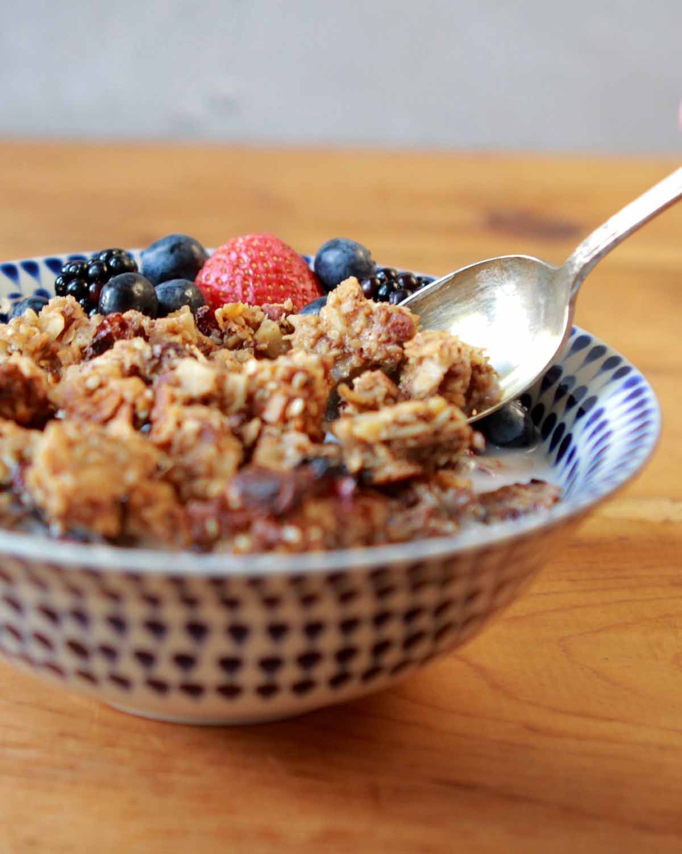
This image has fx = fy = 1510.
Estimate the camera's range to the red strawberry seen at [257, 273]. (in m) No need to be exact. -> Its depth is about 0.37 m.
